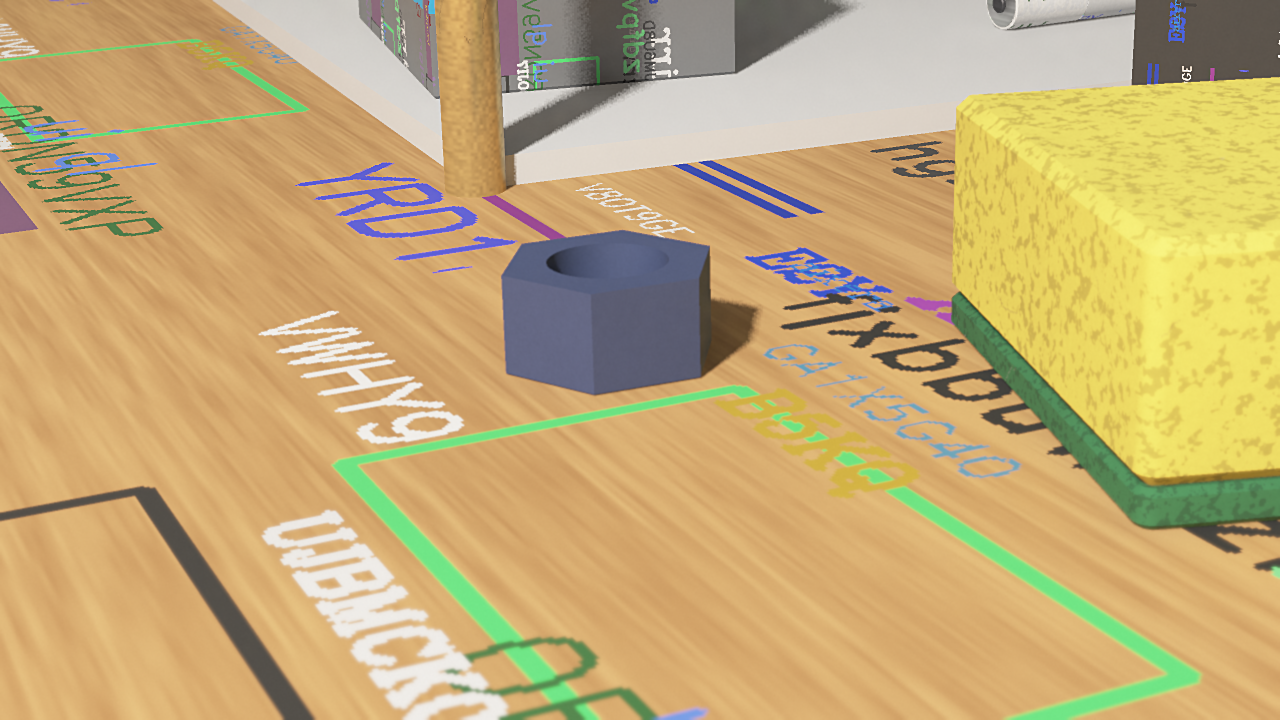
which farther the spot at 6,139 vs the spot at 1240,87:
the spot at 6,139
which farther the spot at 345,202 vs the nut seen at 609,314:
the spot at 345,202
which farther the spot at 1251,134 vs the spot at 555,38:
the spot at 555,38
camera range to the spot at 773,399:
33.8 centimetres
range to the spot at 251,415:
33.7 centimetres
